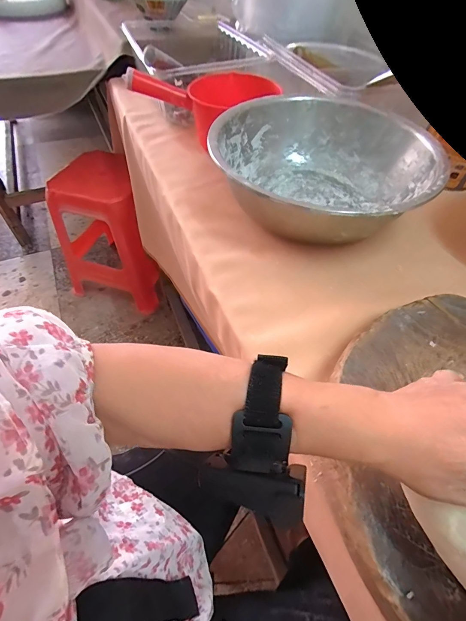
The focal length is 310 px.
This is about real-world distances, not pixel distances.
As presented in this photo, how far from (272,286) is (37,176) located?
207.9cm

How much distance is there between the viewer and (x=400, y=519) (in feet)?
0.778

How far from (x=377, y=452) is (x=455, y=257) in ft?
1.410

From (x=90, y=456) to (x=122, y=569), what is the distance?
14.3cm

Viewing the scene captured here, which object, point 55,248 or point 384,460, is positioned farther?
point 55,248

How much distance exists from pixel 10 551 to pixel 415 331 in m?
0.371

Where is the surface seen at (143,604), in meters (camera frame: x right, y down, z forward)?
(-0.068, 0.222, 0.235)

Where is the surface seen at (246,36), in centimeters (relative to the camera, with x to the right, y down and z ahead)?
(3.7, -73.5, 83.3)

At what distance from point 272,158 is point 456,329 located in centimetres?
44.3

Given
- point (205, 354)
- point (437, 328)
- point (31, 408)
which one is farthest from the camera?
point (437, 328)

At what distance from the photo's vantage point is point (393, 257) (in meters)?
0.467

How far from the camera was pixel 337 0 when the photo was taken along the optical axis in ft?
2.661

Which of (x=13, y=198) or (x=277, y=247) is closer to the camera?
(x=277, y=247)

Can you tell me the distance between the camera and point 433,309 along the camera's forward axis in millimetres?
362

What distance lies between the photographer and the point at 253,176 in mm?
582

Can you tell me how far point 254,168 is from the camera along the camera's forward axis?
58.8 cm

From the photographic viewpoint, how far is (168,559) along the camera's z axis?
29.5 centimetres

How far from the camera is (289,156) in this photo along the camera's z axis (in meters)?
0.606

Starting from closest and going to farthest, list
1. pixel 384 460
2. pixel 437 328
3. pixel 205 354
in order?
pixel 384 460
pixel 205 354
pixel 437 328

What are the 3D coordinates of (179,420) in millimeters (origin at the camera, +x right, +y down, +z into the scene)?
(-33, 67, 190)

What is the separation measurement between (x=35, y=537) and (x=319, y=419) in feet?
0.496

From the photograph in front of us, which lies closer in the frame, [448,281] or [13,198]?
[448,281]

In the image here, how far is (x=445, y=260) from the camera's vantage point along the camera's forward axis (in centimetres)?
47.4
